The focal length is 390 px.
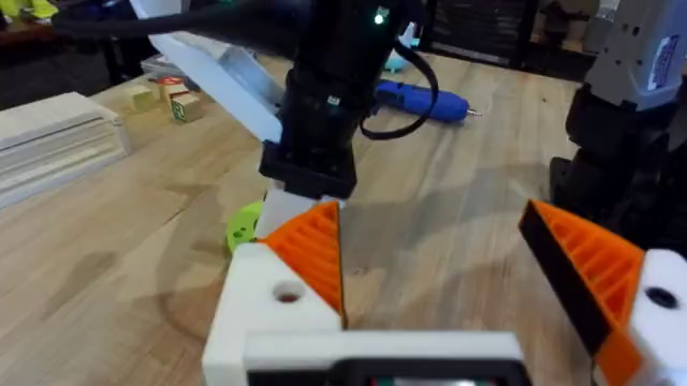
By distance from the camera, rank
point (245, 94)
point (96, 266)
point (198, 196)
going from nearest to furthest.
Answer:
point (245, 94)
point (96, 266)
point (198, 196)

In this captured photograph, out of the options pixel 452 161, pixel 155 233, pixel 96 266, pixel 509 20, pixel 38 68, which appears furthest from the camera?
pixel 38 68

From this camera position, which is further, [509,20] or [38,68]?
[38,68]

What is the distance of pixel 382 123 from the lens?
625 millimetres

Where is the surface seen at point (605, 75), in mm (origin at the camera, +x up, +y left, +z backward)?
(116, -254, -373)

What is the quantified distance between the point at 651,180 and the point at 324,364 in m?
0.427

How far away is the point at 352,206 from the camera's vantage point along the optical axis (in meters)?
0.452

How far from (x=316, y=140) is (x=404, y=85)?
439mm

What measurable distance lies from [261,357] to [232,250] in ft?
0.863

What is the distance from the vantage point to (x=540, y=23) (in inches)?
69.48

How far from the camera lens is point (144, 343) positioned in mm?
300

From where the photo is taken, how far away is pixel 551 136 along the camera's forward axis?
2.066 feet

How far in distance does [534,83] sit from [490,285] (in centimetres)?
61.8

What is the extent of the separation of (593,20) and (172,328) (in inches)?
80.90

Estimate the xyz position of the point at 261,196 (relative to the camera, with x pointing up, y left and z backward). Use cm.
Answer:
(0.0, 9.2, -45.4)

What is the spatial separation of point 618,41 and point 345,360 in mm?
401

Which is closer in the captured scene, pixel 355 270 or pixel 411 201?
pixel 355 270

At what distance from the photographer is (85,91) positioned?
8.317 feet

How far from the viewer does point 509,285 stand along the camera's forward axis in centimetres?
37.4

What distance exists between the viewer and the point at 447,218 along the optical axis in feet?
1.466

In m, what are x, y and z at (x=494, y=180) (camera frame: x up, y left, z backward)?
(0.021, -0.204, -0.517)

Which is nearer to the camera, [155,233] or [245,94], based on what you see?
[245,94]

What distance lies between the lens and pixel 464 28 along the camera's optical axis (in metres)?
1.660
